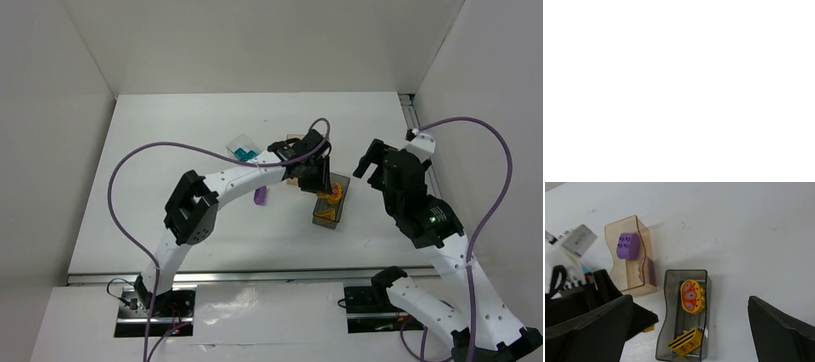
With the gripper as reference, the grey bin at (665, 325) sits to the left.
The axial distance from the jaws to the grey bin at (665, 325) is 90 mm.
